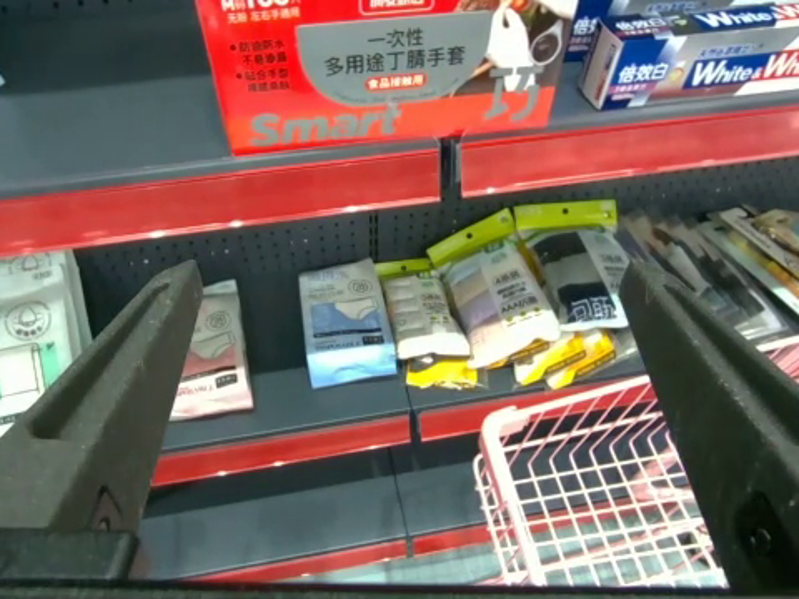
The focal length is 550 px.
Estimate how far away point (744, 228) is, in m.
0.904
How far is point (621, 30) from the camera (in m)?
0.390
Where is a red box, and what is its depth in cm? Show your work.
Pixel: (343, 72)
Edges: (215, 77), (558, 77)
Apparent size = 558 - 215 = 343 px
True size ≈ 22.4 cm
Distance from the camera = focal length · true size / apparent size = 550 · 22.4 / 343 = 35.9 cm
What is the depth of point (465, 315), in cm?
77.7
